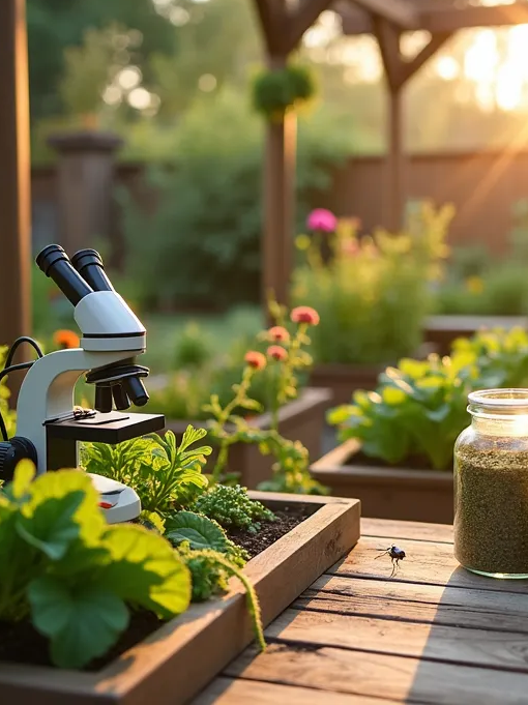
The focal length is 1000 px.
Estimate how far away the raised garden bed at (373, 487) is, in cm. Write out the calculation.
Edges: (311, 465), (454, 512)
Actual size ≈ 42.0 cm
Apparent size = √((454 − 311)² + (512 − 465)²) = 151 px
Depth = focal length × actual size ÷ apparent size = 1000 × 42.0 ÷ 151 = 278.1 cm
